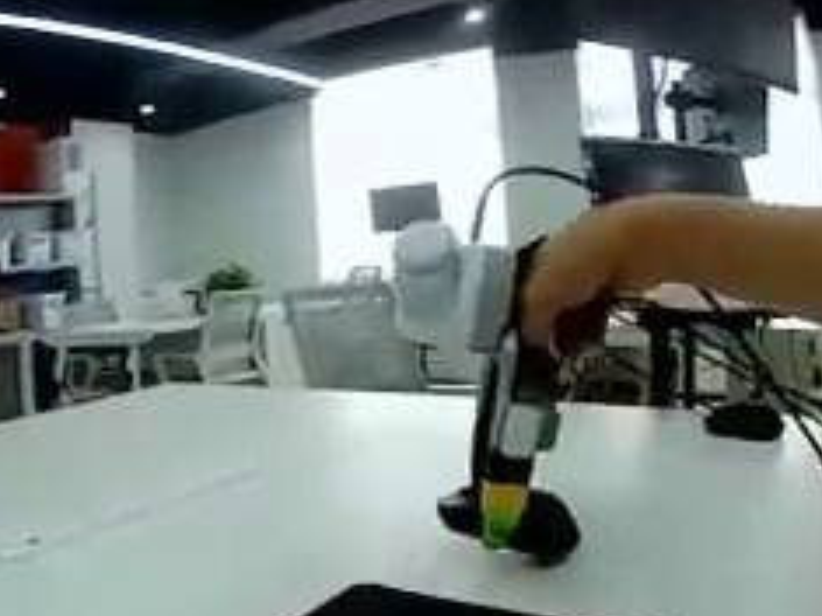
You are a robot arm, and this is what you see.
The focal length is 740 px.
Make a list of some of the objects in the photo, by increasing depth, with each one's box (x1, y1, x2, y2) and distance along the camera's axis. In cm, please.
1. black computer mouse: [437, 486, 581, 567], 46.5 cm
2. black computer mouse: [707, 399, 784, 441], 75.2 cm
3. black monitor: [584, 136, 749, 203], 101.7 cm
4. gray office chair: [283, 284, 427, 392], 212.7 cm
5. gray office chair: [150, 290, 266, 385], 397.7 cm
6. black monitor: [371, 182, 441, 234], 531.7 cm

